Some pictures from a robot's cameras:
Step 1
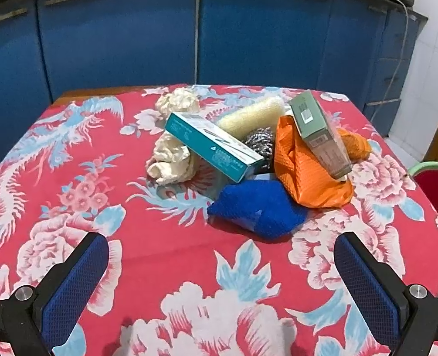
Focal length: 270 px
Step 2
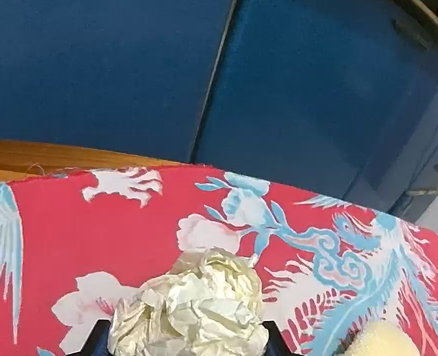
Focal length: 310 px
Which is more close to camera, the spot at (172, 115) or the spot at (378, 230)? The spot at (378, 230).
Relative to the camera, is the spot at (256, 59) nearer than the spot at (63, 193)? Nope.
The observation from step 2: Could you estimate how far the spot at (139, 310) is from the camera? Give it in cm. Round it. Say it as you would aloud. Ten centimetres.
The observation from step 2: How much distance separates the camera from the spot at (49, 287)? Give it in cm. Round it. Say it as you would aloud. Twelve centimetres.
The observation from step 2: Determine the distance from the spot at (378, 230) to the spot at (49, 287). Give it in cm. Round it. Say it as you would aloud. Twenty-four centimetres.
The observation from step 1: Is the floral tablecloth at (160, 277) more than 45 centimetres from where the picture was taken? Nope.
